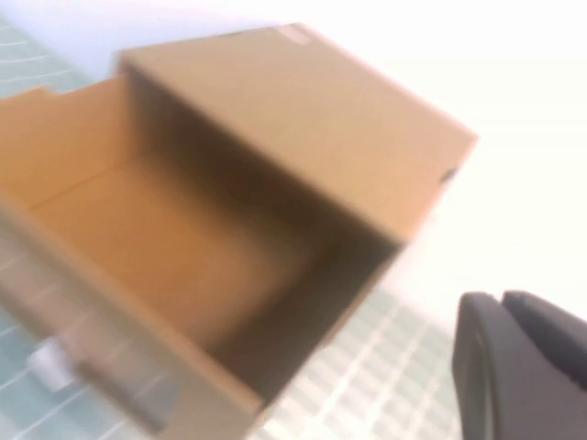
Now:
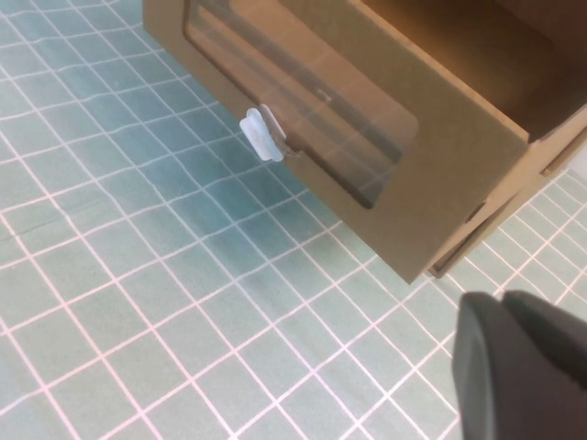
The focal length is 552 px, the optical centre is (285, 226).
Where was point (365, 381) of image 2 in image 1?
out of view
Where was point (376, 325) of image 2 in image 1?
out of view
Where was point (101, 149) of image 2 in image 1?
out of view
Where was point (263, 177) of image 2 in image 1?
hidden
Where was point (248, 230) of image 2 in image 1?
[66, 413]
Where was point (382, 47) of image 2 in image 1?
[140, 332]
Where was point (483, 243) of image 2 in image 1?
[300, 378]
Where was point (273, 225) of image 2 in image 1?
[94, 401]
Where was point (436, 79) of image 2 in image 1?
[183, 363]
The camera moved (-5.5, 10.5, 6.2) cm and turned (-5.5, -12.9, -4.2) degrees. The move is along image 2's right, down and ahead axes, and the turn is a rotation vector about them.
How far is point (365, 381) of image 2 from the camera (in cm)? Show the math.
Same point in image 1: out of view, so can't triangulate
Estimated depth ≈ 42.8 cm
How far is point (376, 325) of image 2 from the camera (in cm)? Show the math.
Same point in image 1: out of view, so can't triangulate
Estimated depth ≈ 46.8 cm
